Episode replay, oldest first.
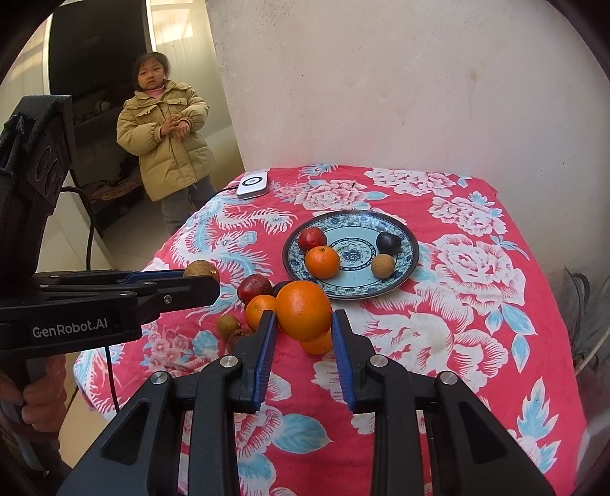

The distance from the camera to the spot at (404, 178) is 0.401 m.
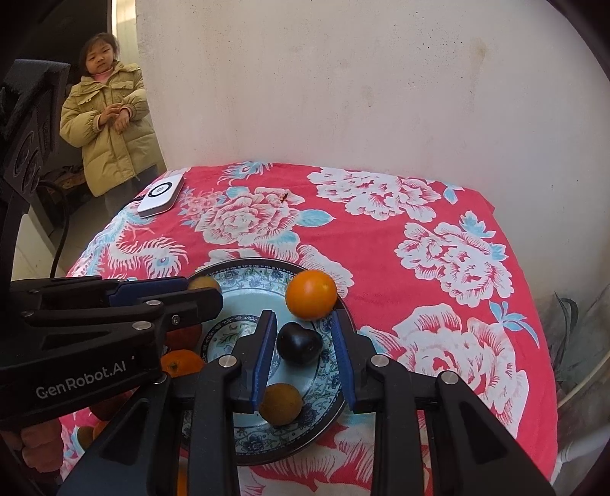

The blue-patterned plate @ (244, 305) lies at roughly 0.165 m from the camera.
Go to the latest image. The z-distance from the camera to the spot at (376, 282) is 0.180 m.
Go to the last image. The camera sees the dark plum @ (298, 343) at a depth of 0.124 m.
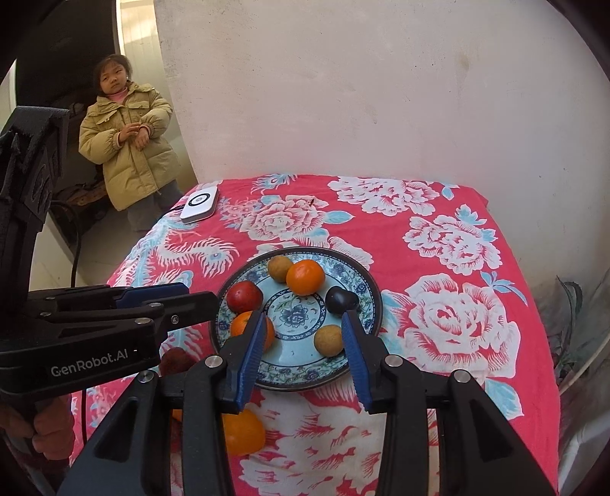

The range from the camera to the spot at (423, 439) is 0.042 m.
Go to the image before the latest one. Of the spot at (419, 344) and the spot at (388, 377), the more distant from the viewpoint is the spot at (419, 344).
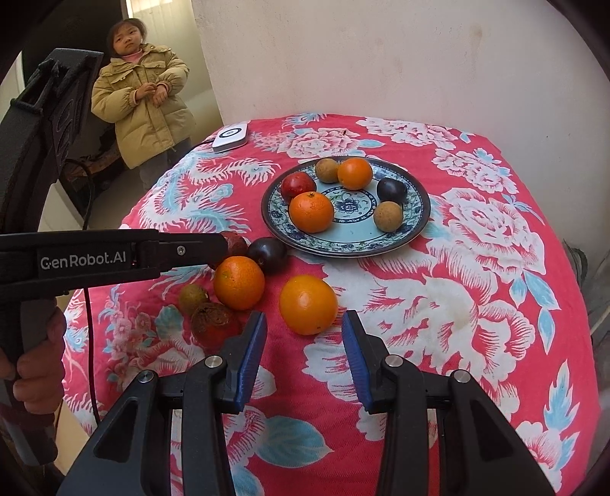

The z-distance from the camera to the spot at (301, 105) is 0.382 m.
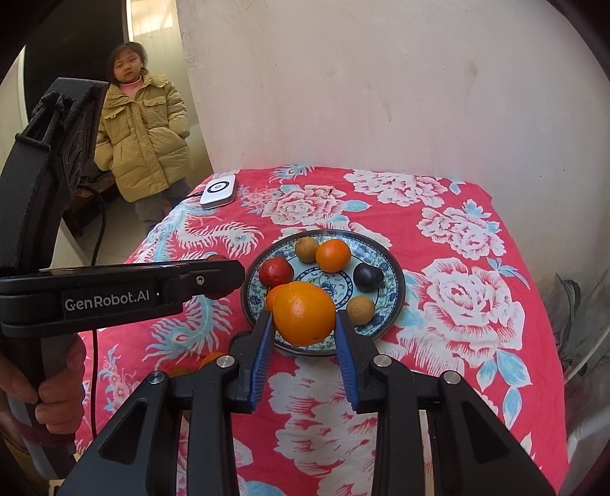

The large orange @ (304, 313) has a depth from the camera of 0.108 m.
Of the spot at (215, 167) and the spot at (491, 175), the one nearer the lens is the spot at (491, 175).
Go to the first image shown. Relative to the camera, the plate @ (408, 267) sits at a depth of 0.216 m.
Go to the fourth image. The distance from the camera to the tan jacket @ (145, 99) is 0.558 m.
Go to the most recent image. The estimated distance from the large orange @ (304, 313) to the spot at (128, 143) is 0.934 m.
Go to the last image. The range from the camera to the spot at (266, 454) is 0.116 m.
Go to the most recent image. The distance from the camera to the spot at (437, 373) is 0.143 m.
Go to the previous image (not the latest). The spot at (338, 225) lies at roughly 0.188 m from the camera.
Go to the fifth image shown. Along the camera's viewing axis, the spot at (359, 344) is 0.089 m out.
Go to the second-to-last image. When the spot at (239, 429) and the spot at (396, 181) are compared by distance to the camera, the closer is the spot at (239, 429).
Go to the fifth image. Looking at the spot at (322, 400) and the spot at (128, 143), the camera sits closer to the spot at (322, 400).
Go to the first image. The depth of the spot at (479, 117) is 0.295 m.
